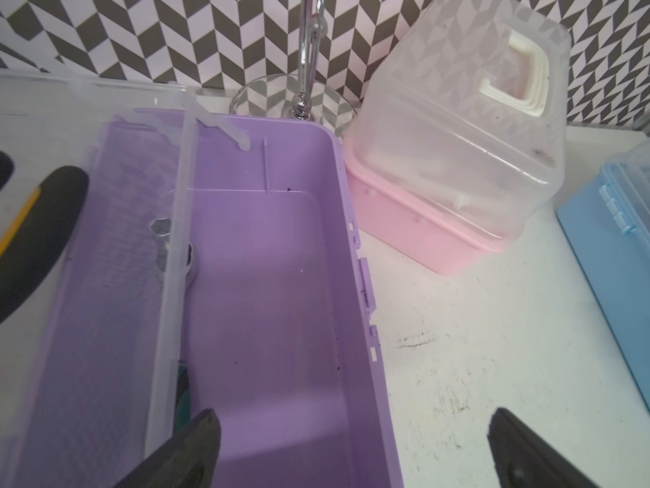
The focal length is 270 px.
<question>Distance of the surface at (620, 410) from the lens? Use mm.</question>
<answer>242 millimeters</answer>
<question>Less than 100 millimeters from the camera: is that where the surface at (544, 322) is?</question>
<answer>No</answer>
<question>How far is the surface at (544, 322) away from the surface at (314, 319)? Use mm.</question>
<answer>242 millimeters</answer>
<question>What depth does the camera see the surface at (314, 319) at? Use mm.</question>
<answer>229 millimeters</answer>
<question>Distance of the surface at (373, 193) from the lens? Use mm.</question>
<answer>232 millimeters</answer>
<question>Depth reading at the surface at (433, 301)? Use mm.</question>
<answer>261 millimeters</answer>
